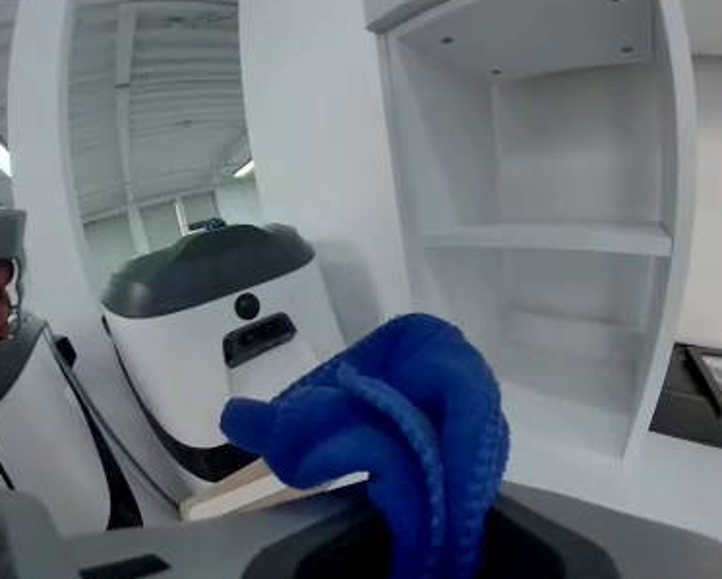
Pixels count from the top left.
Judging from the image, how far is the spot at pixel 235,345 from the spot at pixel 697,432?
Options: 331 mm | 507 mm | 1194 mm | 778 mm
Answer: 778 mm
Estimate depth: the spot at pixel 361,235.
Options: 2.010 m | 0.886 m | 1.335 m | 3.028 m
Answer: 0.886 m
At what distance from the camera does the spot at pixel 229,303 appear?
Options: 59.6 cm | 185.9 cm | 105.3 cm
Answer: 59.6 cm
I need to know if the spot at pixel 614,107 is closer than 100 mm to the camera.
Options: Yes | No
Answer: No
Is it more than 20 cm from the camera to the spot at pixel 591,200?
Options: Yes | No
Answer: Yes
